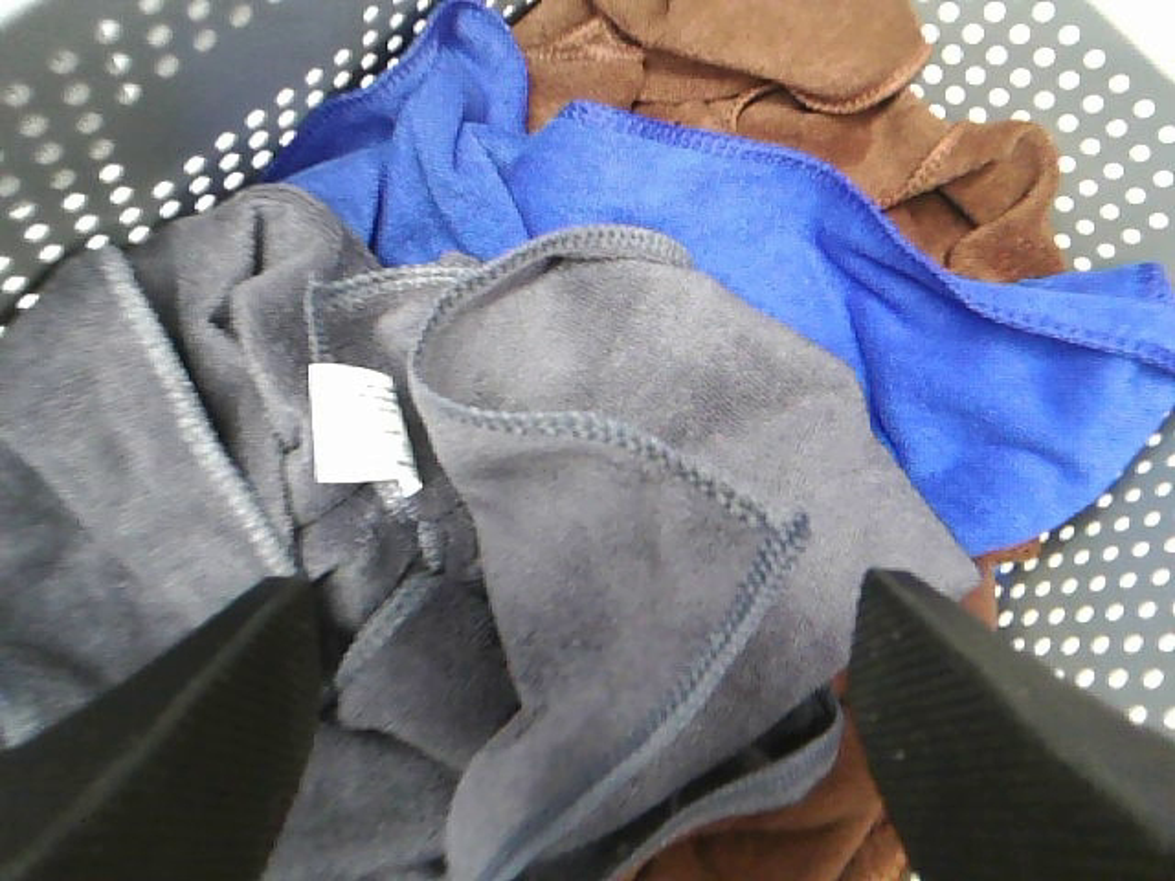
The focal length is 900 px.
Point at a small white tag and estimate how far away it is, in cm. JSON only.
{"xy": [357, 421], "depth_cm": 20.1}
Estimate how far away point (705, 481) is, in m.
0.15
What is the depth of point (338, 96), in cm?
25.6
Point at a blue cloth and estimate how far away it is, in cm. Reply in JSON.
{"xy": [1018, 393], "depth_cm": 27.0}
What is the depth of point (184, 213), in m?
0.24
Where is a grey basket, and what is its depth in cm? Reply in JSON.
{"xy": [144, 109], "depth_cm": 19.7}
